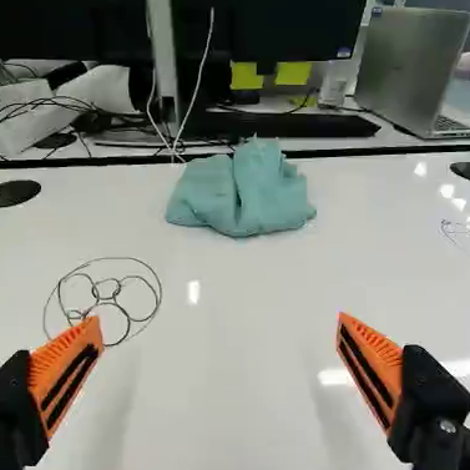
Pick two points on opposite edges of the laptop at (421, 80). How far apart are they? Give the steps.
Real size ≈ 24.8 cm
Endpoints: (421, 9), (421, 137)
Size in the image = 137 - 9 = 128 px
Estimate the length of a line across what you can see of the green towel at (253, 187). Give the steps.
Real size ≈ 21.8 cm
Endpoints: (169, 201), (305, 179)
Size in the image = √((305 - 169)² + (201 - 179)²) = 138 px
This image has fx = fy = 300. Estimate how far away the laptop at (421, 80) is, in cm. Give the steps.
Distance from the camera = focal length · real size / size in the image = 300 · 24.8 / 128 = 58.1 cm
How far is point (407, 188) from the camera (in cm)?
49.2
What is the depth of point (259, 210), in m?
0.402
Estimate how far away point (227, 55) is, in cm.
60.8
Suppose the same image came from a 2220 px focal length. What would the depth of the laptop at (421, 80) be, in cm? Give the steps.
Distance from the camera = focal length · real size / size in the image = 2220 · 24.8 / 128 = 430.1 cm
